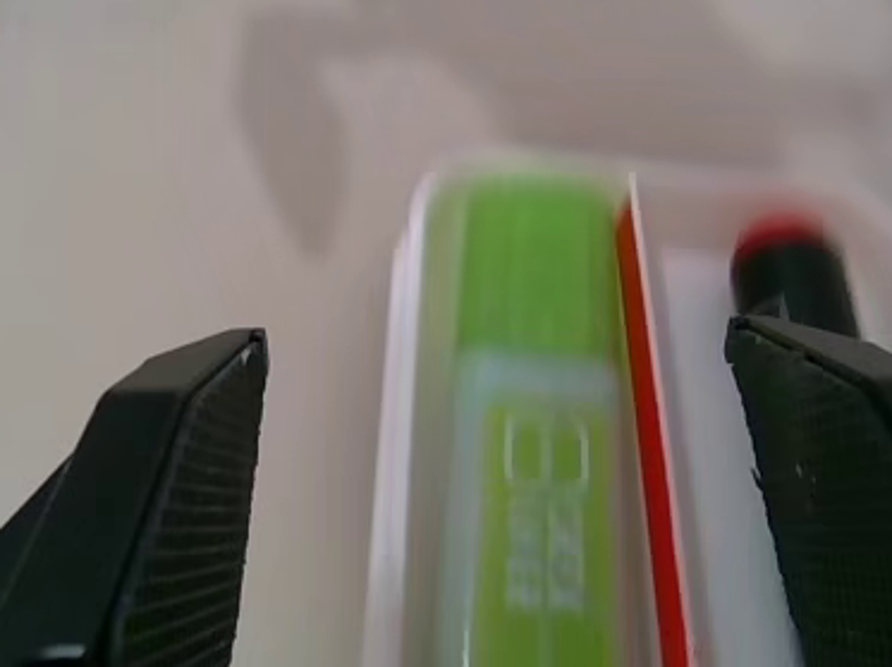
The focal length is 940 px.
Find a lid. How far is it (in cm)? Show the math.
Location: (539, 252)
Endpoints: (462, 262), (615, 269)
Apparent span = √((615 − 462)² + (269 − 262)²) = 153 px
Physical span ≈ 2.6 cm
Depth = focal length × physical span ÷ apparent span = 940 × 2.6 ÷ 153 = 16.0 cm
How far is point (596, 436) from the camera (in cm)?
14.1
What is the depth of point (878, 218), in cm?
17.6
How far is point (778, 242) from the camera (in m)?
0.161
